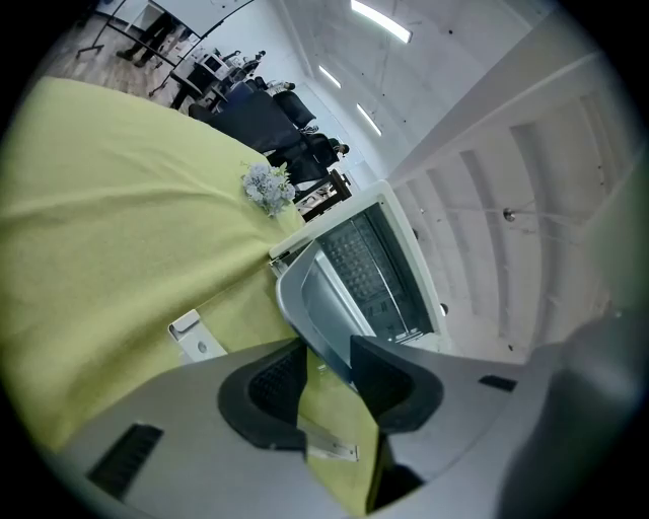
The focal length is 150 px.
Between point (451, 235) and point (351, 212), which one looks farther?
point (451, 235)

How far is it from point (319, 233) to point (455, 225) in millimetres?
4885

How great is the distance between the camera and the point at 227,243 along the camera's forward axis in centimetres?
24.0

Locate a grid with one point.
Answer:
(367, 267)

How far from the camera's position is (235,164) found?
0.369m

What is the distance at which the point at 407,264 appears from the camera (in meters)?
0.277

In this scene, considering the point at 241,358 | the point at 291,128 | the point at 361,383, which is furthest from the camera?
the point at 291,128

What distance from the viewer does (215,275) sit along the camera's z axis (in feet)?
0.635

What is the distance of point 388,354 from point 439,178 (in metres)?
4.753

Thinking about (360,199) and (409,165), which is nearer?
(360,199)

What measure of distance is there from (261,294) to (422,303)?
331 millimetres

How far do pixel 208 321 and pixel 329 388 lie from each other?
0.916 ft

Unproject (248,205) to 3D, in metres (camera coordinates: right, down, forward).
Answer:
(-0.195, -0.142, 0.349)

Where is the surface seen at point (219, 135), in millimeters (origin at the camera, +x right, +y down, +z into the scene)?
(-340, -403, 344)

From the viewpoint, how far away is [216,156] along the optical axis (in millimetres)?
299

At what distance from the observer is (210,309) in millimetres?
164

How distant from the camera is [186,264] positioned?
0.158 metres

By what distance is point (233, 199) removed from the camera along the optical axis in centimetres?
30.4
